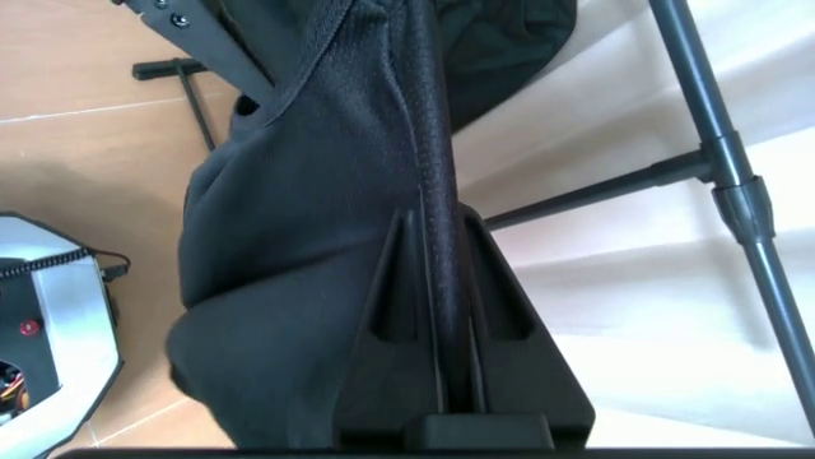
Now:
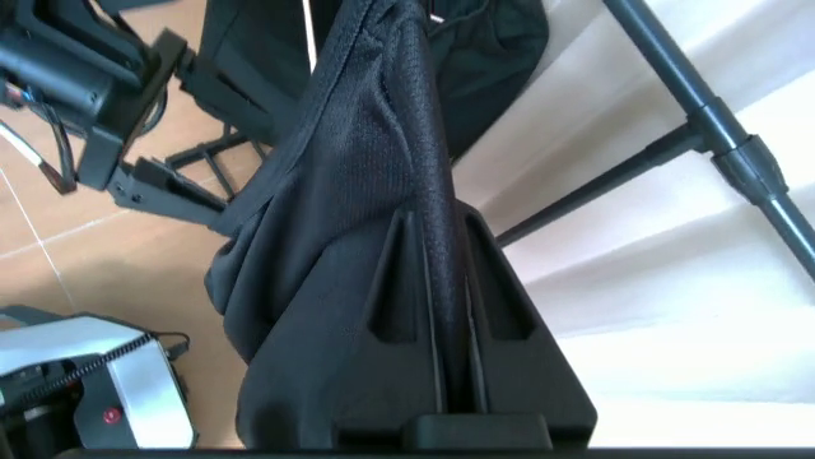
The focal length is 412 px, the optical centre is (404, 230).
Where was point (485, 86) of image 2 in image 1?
[497, 66]
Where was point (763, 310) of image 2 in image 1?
[703, 340]
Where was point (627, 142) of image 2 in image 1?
[621, 156]
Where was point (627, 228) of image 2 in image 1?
[598, 240]
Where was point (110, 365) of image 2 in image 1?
[35, 274]
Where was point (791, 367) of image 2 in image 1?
[712, 395]
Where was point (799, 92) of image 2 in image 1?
[796, 144]
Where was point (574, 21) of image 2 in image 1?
[604, 20]
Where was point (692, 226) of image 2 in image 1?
[660, 250]
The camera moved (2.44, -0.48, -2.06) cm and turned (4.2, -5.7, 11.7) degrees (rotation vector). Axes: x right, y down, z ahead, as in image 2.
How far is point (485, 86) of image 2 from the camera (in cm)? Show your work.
Match in image 1: (497, 66)
Lens distortion: small
Corrected for the turn = (497, 66) rotated by (-4.2, 5.7, -11.7) degrees = (505, 77)
Shift in x = 505 - 485 = 20 px
Pixels from centre = 505 - 404 = 101 px
Depth = (focal length * move right - pixels from centre * move ahead) / shift = (412 * 2.44 - 101 * (-2.06)) / 20 = (1005.28 - (-208.06)) / 20 = 1213.34 / 20 = 60.7 cm
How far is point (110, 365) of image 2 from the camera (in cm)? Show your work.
Match in image 1: (35, 274)
Lens distortion: small
Corrected for the turn = (35, 274) rotated by (-4.2, 5.7, -11.7) degrees = (116, 366)
Shift in x = 116 - 110 = 6 px, too small to triangulate
Estimated depth ≈ 84.5 cm
